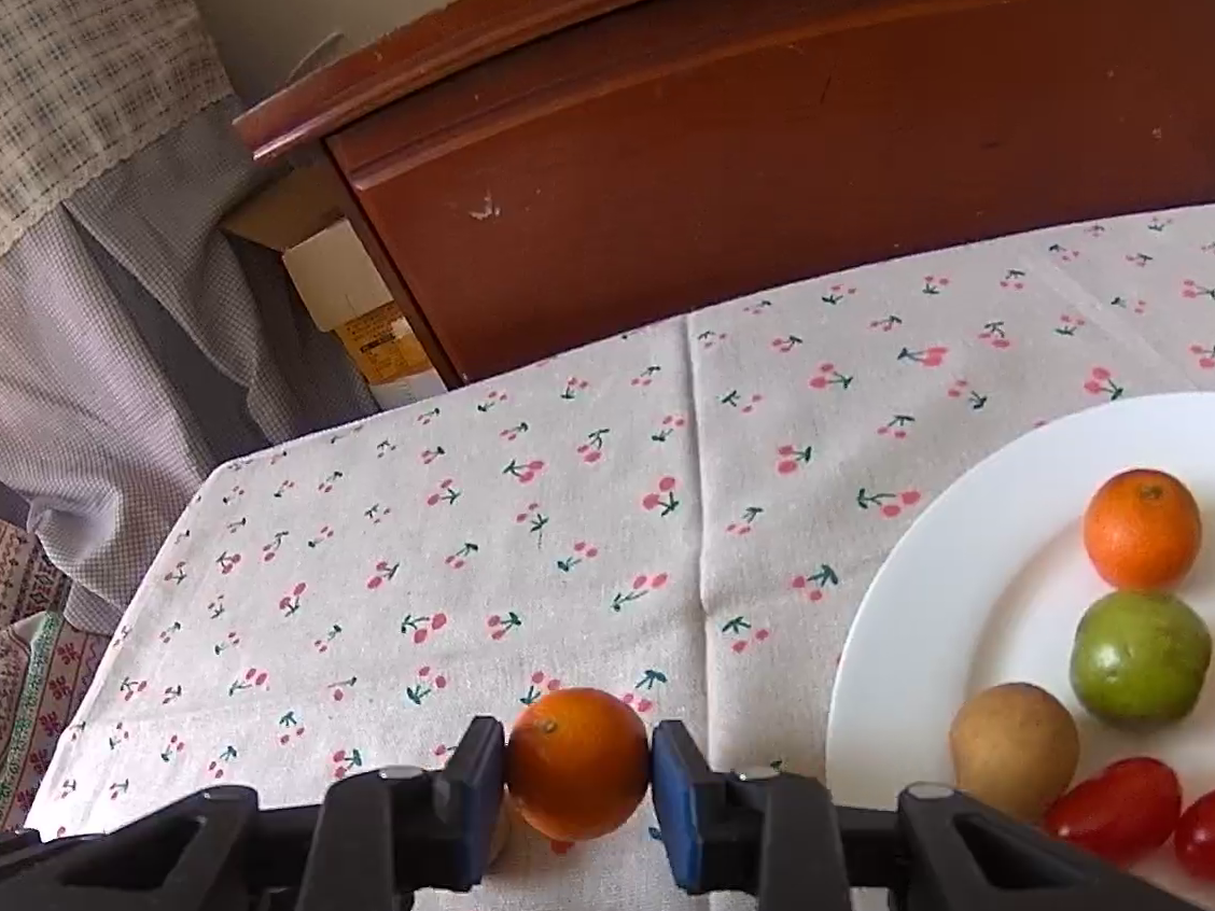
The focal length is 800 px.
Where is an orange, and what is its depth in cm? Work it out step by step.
Position in the image: (574, 750)
Edges: (577, 688), (577, 840)
Size in pixels = 840 - 688 = 152 px
True size ~ 2.7 cm
Depth = focal length * true size / size in pixels = 800 * 2.7 / 152 = 14.2 cm
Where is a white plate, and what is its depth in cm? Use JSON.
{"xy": [981, 594], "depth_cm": 17.7}
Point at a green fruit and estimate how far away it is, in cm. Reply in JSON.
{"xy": [1143, 648], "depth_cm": 12.7}
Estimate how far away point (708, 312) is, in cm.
32.8
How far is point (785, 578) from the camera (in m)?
0.215
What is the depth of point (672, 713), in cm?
20.1
